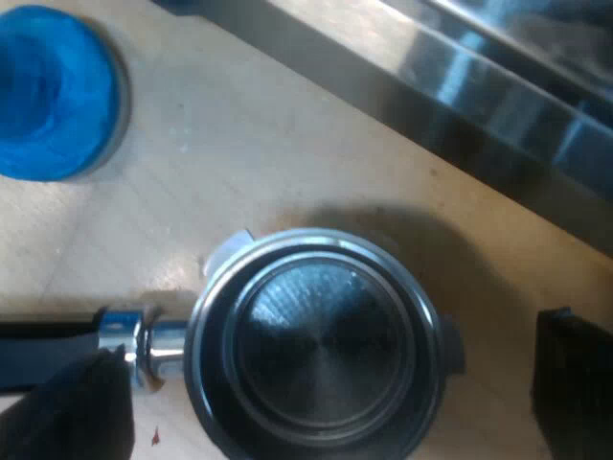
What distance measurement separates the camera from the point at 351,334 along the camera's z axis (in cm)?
14.5

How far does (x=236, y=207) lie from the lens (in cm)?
17.4

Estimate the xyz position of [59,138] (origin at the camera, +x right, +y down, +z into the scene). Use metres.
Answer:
(-0.071, -0.028, 0.163)

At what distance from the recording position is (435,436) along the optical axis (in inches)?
6.60

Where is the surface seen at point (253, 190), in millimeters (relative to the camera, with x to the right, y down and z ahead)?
(-18, -15, 173)

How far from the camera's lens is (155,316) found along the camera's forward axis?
0.549 feet

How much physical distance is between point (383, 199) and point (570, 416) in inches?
3.32

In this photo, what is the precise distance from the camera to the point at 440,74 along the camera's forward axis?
112 mm

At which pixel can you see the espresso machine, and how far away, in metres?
(460, 105), 0.113 metres

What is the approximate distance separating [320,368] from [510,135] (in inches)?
2.82

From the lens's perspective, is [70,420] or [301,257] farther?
[301,257]

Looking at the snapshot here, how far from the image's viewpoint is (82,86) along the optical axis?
0.531 feet

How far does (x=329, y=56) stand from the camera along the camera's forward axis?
0.408ft

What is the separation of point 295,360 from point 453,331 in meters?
0.040

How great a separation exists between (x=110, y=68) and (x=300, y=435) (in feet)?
0.373

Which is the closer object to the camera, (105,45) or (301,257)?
(301,257)

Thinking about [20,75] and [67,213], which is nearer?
[20,75]

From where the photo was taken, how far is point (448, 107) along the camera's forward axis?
11.4 centimetres
